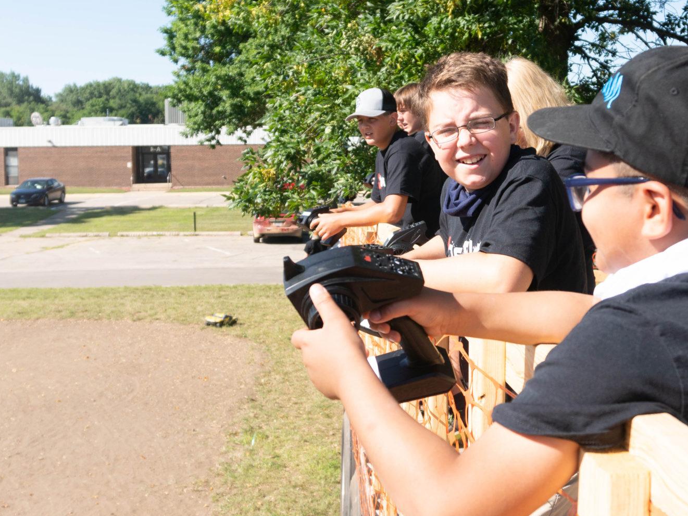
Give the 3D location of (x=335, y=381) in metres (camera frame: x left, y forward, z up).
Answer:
(0.02, 1.38, -0.21)

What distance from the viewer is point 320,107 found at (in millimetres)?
7825

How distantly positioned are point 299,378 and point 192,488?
2.63m

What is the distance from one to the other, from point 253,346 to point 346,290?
24.3 feet

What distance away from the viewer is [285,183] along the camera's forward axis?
8.65m

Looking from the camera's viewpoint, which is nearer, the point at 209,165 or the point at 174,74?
the point at 174,74

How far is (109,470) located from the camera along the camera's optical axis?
5.31 meters

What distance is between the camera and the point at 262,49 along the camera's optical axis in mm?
12464

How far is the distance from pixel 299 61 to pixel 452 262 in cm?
695

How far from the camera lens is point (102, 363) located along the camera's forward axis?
801 centimetres

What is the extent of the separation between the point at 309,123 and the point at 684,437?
24.4 ft

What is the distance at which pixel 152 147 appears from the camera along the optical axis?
5367 cm

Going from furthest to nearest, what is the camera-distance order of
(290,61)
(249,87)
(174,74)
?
(174,74) > (249,87) > (290,61)

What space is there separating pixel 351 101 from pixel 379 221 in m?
3.67

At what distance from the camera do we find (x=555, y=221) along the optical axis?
7.42 feet

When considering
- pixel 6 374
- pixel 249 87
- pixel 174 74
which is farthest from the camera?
pixel 174 74

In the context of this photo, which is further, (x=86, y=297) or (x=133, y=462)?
(x=86, y=297)

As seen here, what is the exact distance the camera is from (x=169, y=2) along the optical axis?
26.8 metres

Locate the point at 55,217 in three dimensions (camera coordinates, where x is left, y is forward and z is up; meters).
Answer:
(11.29, 31.85, 1.59)

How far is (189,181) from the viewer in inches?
2077

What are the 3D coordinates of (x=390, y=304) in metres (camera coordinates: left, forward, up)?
(-0.09, 1.63, -0.09)

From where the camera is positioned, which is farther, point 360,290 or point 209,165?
point 209,165

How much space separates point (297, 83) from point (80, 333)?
381cm
